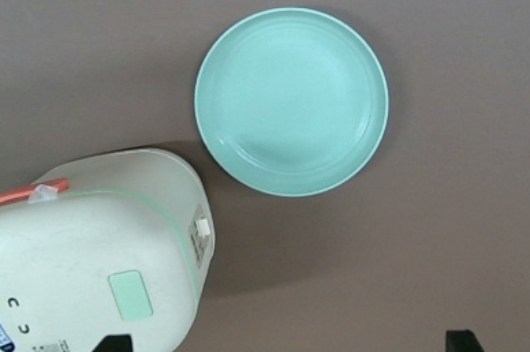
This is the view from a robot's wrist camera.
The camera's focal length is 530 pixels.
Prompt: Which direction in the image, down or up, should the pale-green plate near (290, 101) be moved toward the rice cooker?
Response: down

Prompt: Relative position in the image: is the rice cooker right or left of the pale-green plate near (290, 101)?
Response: left

